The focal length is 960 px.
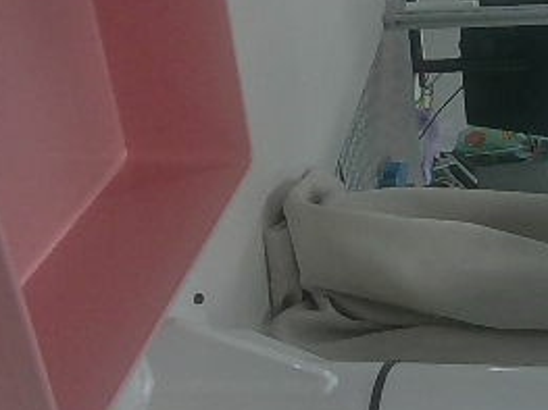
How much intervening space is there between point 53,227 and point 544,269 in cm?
59.0

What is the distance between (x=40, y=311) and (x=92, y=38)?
214 mm

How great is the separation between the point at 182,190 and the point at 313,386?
0.18 meters

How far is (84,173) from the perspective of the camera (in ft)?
2.29

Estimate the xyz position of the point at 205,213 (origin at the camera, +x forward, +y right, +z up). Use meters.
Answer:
(0.672, -0.047, -0.005)

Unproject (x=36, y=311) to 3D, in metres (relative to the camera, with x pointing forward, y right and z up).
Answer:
(0.597, -0.141, -0.063)

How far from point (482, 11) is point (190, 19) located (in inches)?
47.45

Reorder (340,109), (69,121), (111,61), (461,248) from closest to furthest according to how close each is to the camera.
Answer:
(69,121)
(111,61)
(461,248)
(340,109)

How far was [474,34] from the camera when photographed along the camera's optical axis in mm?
2520

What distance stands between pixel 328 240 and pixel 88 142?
0.43 meters

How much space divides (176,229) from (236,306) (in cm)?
37.6

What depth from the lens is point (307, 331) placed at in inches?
43.45

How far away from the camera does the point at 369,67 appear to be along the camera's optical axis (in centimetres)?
173.3

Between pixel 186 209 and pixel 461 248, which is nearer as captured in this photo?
pixel 186 209

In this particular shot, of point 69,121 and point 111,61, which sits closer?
point 69,121

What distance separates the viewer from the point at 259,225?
1.10m

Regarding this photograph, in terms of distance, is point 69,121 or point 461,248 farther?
point 461,248

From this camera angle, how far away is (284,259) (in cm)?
111.6

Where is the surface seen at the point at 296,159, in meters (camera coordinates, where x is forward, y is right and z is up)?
(1.245, 0.030, 0.059)

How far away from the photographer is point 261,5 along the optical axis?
3.622 ft

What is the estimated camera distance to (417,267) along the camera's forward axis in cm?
105.2

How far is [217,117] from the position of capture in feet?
2.38

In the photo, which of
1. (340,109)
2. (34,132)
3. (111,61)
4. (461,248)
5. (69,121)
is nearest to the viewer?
(34,132)
